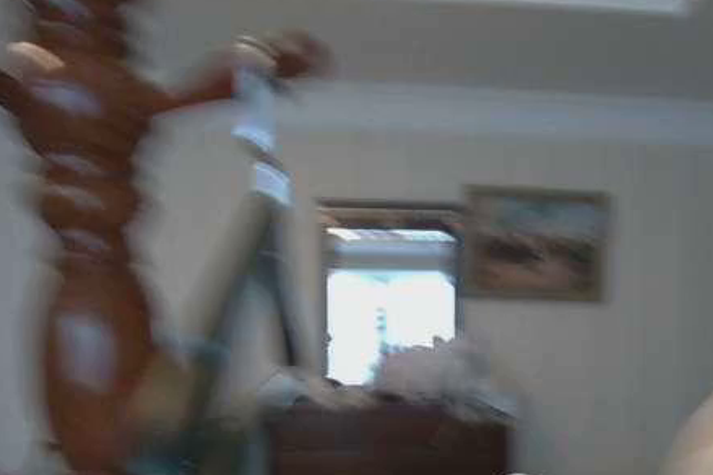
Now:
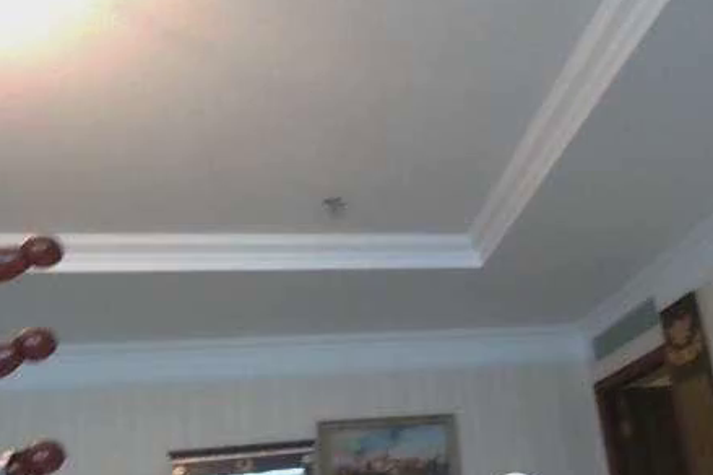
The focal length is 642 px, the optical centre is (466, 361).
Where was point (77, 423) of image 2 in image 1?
[232, 161]
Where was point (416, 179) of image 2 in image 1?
out of view
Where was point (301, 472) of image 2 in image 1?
[447, 236]
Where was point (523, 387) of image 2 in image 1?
[691, 174]
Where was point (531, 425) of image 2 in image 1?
[692, 217]
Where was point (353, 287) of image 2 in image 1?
[524, 28]
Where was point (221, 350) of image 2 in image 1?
[372, 97]
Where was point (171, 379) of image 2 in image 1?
[321, 124]
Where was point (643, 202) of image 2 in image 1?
out of view
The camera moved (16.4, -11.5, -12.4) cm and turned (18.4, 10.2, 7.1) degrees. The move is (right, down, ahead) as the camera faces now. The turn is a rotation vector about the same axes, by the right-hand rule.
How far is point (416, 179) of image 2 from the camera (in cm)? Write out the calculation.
In image 1: out of view, so can't triangulate
Depth ≈ 250.0 cm
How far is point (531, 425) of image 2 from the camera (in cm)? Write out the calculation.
In image 1: (692, 217)
Lens distortion: small
Corrected for the turn = (692, 217) rotated by (-18.4, -10.2, -7.1) degrees = (560, 409)
Disparity in x = 560 − 531 = 29 px
Pixels from centre = 560 − 466 = 94 px
Depth = (focal length × move right − pixels from centre × move ahead) / disparity = (642 × 16.4 − 94 × (-12.4)) / 29 = (10528.8 − (-1165.6)) / 29 = 11694.4 / 29 = 403.3 cm
